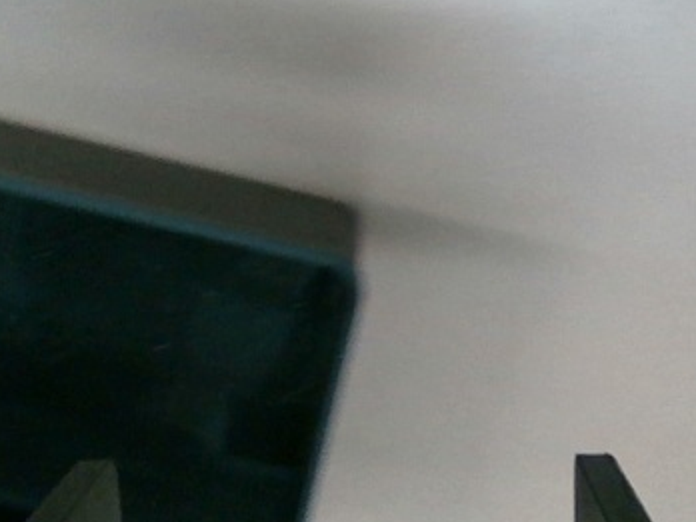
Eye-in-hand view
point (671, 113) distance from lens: 0.358 m
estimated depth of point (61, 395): 0.449 m
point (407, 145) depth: 0.378 m
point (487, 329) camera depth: 0.407 m
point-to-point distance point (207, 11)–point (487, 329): 0.213 m
